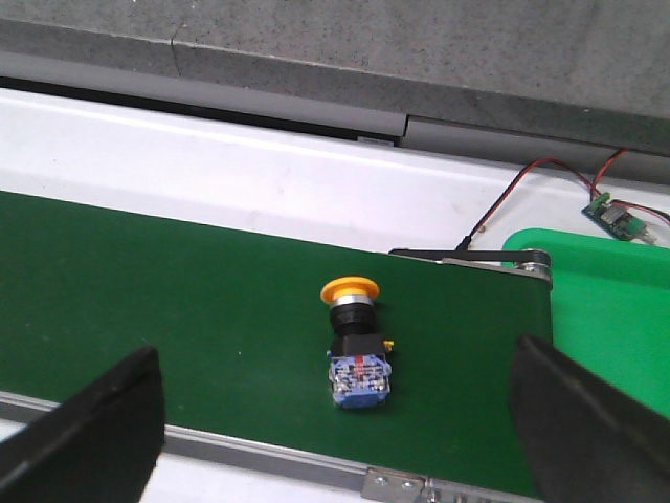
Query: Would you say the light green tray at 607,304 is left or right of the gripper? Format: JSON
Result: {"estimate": "right"}
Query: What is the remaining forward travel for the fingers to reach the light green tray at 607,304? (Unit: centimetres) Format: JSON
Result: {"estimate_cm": 29.2}
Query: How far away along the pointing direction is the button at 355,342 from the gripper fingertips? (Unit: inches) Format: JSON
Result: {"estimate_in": 6.6}
